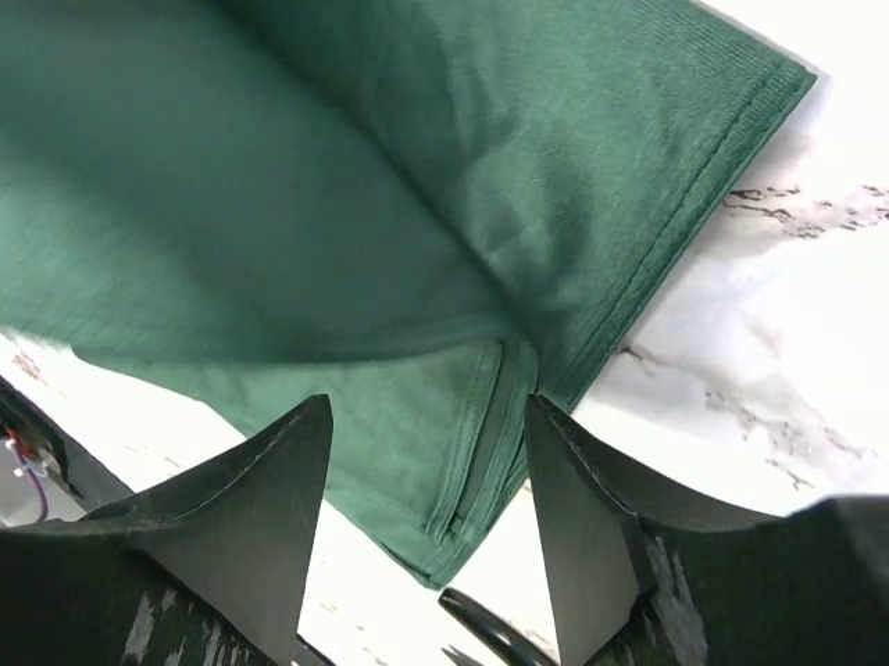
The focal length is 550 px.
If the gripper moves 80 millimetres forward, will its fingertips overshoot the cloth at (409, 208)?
Yes.
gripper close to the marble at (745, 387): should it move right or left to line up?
Right.
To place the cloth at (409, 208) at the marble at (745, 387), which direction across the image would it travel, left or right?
Right.
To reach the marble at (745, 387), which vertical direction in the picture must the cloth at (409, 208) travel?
Down.
